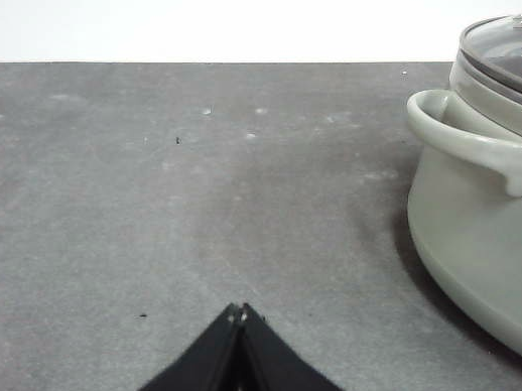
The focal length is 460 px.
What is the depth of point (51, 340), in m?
0.259
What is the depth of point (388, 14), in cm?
67.7
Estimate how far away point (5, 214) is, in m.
0.361
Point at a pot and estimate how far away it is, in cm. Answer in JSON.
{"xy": [480, 201], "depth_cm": 22.5}
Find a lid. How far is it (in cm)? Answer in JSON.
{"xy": [489, 39], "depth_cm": 26.0}
